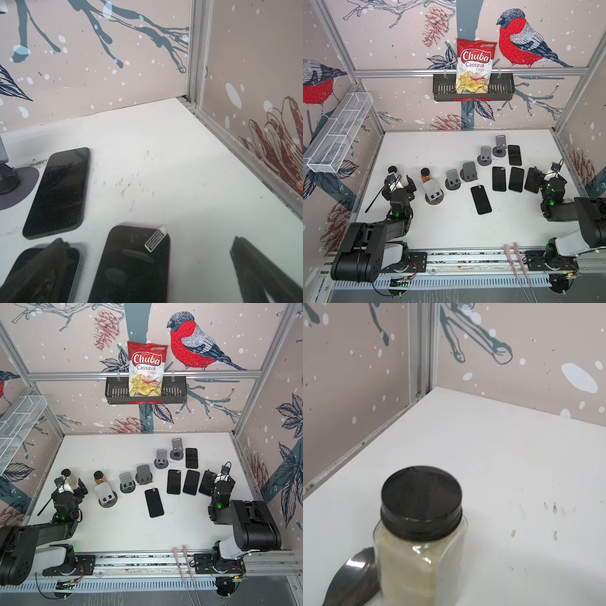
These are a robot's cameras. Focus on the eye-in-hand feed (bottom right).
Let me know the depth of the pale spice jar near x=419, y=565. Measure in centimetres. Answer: Approx. 14.3 centimetres.
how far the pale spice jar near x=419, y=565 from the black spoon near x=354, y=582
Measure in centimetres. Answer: Approx. 8.2 centimetres.
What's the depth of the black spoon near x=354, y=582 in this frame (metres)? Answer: Approx. 0.196 metres.
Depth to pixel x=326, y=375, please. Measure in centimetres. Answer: Approx. 36.0 centimetres.
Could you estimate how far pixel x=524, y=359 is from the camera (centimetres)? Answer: Approx. 50.3 centimetres.
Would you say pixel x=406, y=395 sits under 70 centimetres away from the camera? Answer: Yep.
